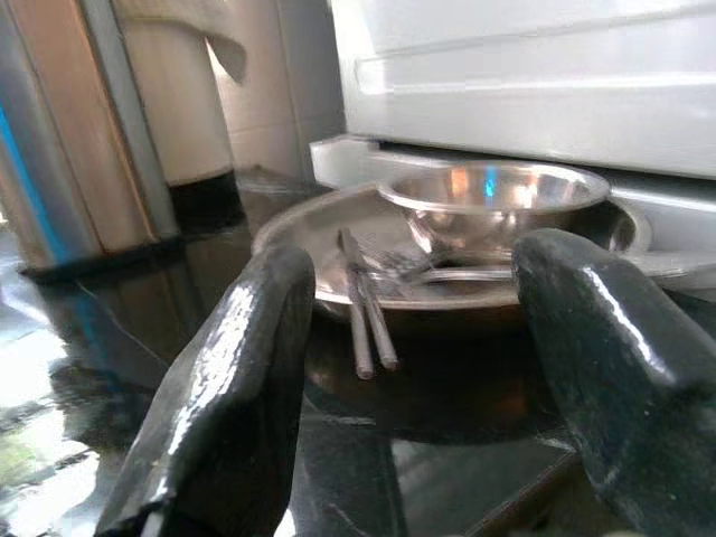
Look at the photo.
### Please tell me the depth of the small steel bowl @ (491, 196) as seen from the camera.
279 millimetres

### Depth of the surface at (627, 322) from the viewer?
60 millimetres

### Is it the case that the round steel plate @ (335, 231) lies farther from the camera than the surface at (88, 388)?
yes

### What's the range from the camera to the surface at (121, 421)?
166 millimetres

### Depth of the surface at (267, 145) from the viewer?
617 millimetres

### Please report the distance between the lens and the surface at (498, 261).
227 millimetres

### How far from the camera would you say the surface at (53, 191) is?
295 millimetres

